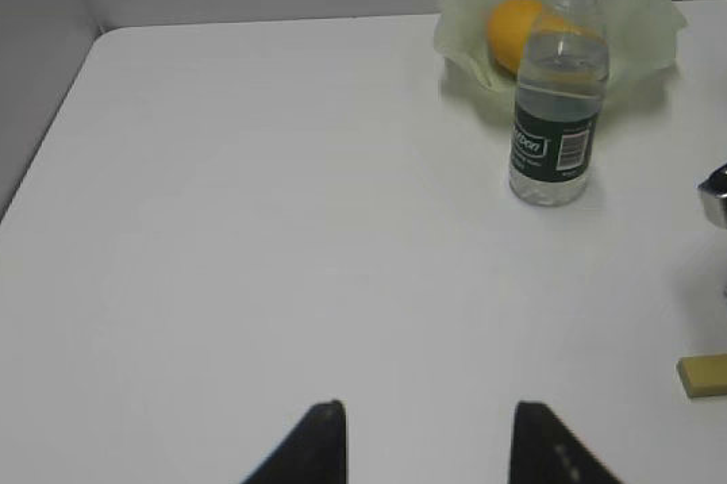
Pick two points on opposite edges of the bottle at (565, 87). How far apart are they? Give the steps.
True span ≈ 5.8 cm
Edges: (517, 79), (605, 95)
Apparent span = sqrt((605 - 517)^2 + (95 - 79)^2) = 89 px
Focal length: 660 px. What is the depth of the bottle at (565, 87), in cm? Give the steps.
Depth = focal length * true span / apparent span = 660 * 5.8 / 89 = 43.0 cm
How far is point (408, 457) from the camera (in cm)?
36.8
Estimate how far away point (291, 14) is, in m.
0.683
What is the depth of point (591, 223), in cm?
48.2
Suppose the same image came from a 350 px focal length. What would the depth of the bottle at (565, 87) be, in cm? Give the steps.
Depth = focal length * true span / apparent span = 350 * 5.8 / 89 = 22.8 cm
